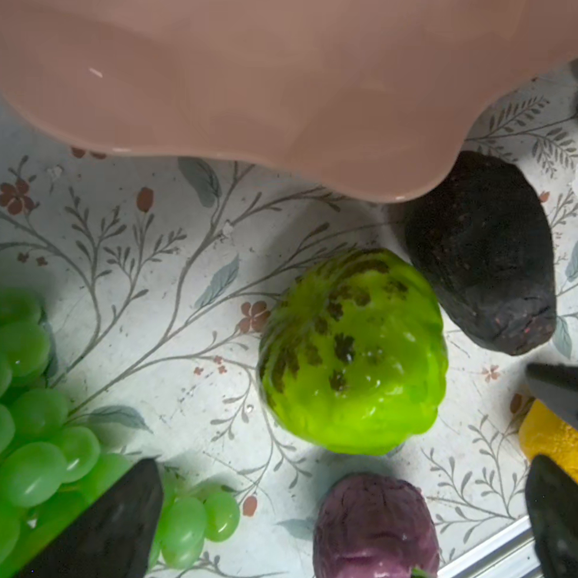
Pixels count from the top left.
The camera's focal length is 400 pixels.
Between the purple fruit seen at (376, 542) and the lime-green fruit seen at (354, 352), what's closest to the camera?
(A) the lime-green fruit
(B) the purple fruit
(A) the lime-green fruit
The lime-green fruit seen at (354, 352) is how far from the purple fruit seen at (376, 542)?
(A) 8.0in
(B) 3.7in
(B) 3.7in
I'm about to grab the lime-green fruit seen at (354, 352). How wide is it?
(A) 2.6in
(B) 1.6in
(A) 2.6in
